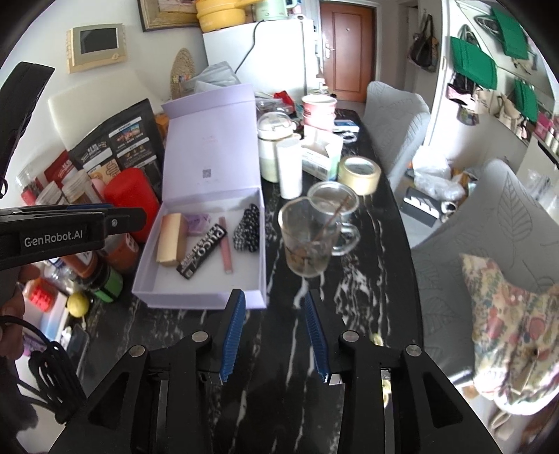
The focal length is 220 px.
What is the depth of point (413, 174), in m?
1.565
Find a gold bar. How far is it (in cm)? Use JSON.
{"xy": [169, 239], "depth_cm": 37.3}
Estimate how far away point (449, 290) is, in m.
0.361
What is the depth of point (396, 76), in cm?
200.8
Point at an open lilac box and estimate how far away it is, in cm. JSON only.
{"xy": [196, 300], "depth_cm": 30.8}
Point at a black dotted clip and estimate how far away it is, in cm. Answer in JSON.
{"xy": [248, 229], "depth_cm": 38.0}
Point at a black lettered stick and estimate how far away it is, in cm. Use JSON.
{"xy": [203, 251], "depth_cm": 37.4}
